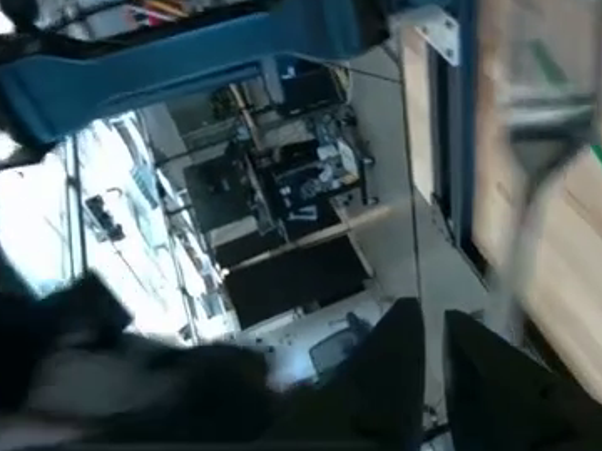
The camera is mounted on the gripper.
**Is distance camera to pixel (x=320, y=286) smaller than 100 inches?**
Nope.

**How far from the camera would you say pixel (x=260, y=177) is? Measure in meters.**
4.560 meters.

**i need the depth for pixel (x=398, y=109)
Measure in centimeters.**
340.9 centimeters.

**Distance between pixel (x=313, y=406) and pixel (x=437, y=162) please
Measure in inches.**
25.9 inches.

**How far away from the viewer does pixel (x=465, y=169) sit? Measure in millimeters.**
627 millimeters.

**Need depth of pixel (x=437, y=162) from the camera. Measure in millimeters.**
690 millimeters.

